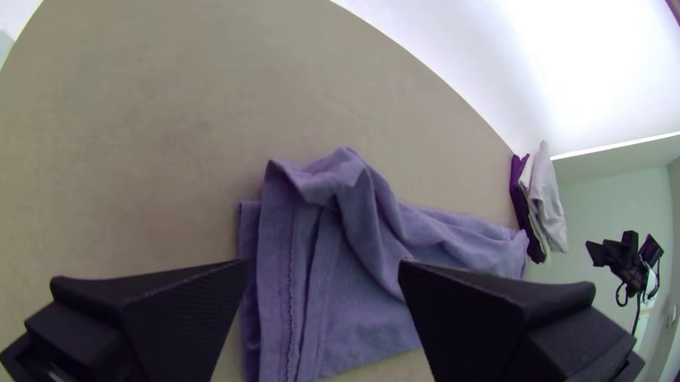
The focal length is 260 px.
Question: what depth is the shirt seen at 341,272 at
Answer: 179mm

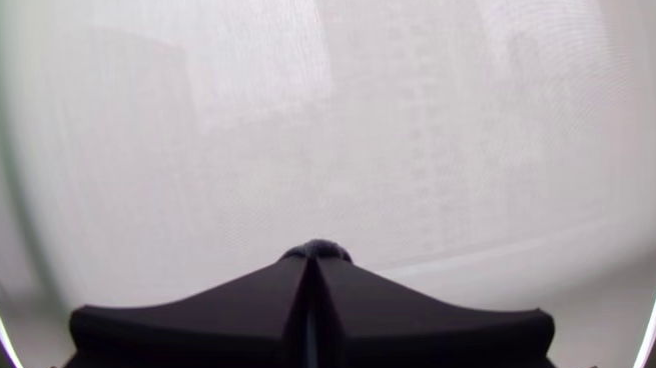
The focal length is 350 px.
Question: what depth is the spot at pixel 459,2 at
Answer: 377mm

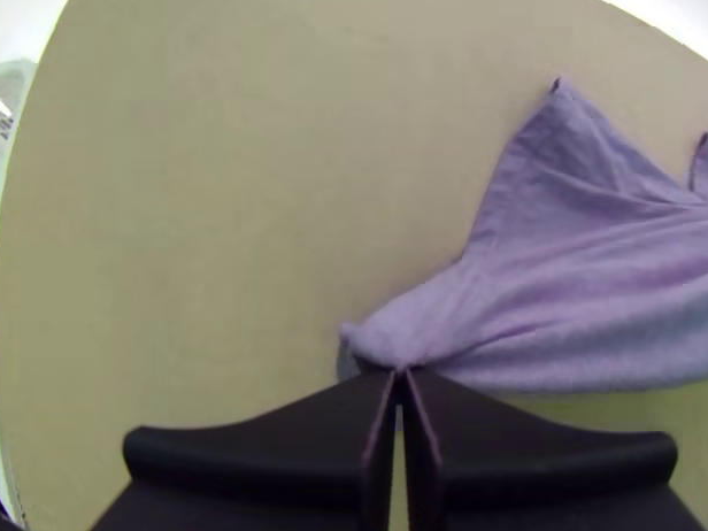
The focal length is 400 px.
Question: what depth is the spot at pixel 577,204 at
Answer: 258mm

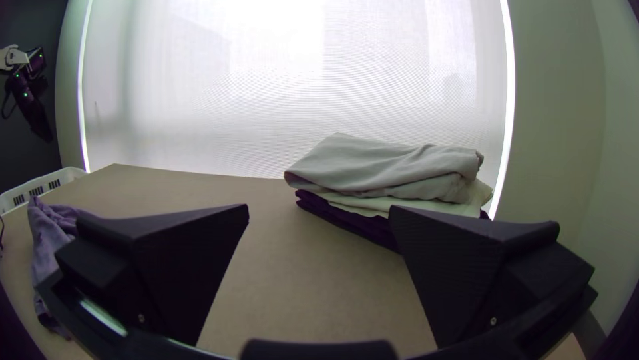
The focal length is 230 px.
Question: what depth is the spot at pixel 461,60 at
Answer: 528mm

